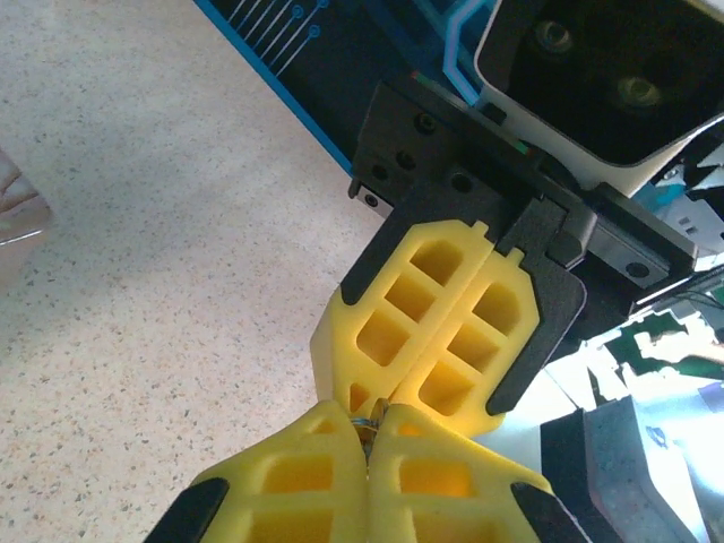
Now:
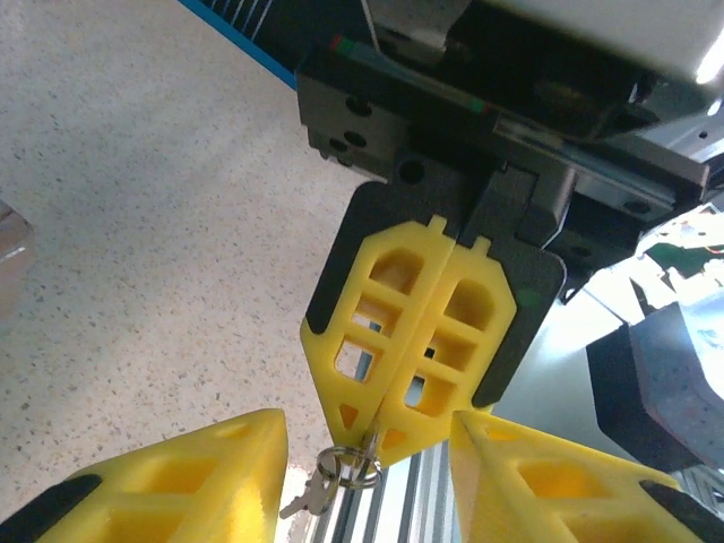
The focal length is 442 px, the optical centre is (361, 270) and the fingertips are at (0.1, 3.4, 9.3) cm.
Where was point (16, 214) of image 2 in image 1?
[39, 197]
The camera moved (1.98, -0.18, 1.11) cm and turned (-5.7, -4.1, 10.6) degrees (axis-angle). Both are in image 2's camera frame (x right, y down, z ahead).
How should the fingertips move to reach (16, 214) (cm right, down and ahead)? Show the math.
Same point in image 1: (39, 197)
Lens distortion: small
Corrected for the turn = (39, 197) rotated by (5.7, 4.1, -10.6) degrees = (69, 212)
Disparity in x = 69 - 16 = 53 px
Pixels from centre = 69 - 361 = -292 px
Depth = (focal length * move right - pixels from centre * move ahead) / disparity = (442 * 1.98 - (-292) * 1.11) / 53 = (875.16 - (-324.12)) / 53 = 1199.28 / 53 = 22.6 cm
Right of the camera ~ -17.9 cm
Down from the camera ~ -2.9 cm
From the fingertips = (right, down, depth) - fingertips = (-17.9, -2.9, 22.6) - (0.1, 3.4, 9.3) = (-18.0, -6.3, 13.3) cm
Between the fingers? no
